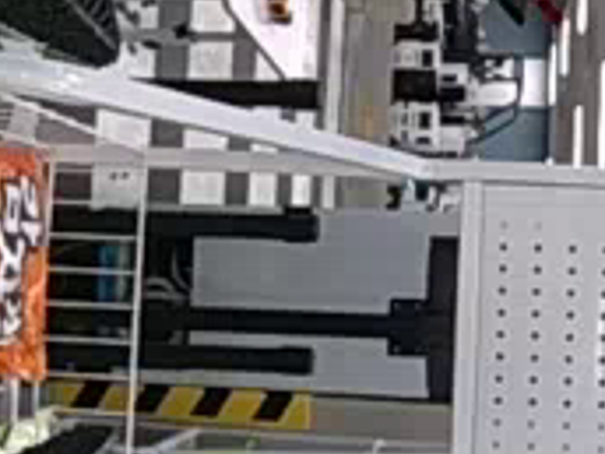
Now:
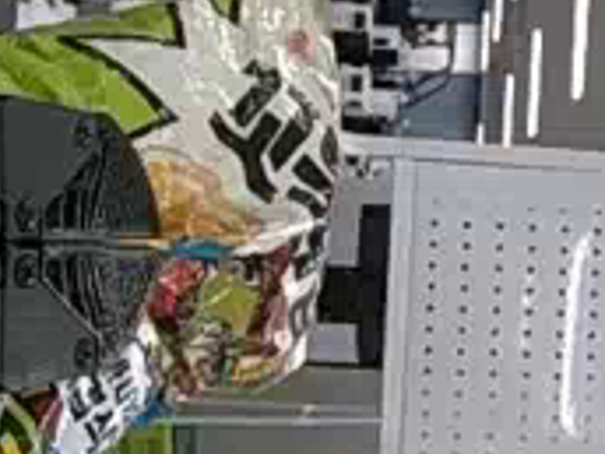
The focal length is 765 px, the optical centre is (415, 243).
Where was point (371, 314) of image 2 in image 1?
[441, 348]
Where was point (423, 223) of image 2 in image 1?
[492, 247]
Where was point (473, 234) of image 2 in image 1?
[543, 257]
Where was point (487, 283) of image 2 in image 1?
[559, 308]
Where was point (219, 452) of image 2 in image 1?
out of view
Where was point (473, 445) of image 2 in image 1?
out of view
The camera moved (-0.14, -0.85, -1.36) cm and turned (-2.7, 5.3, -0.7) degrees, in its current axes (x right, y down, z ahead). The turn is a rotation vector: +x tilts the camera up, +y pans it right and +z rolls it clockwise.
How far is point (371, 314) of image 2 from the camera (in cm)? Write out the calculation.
Match in image 1: (441, 348)
Lens distortion: small
Corrected for the turn = (441, 348) rotated by (2.7, -5.3, 0.7) degrees = (369, 311)
Parallax in y = 311 - 314 = -3 px, too small to triangulate
Estimated depth: about 150.7 cm
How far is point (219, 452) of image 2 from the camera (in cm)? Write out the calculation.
Match in image 1: out of view, so can't triangulate
Estimated depth: about 224.9 cm
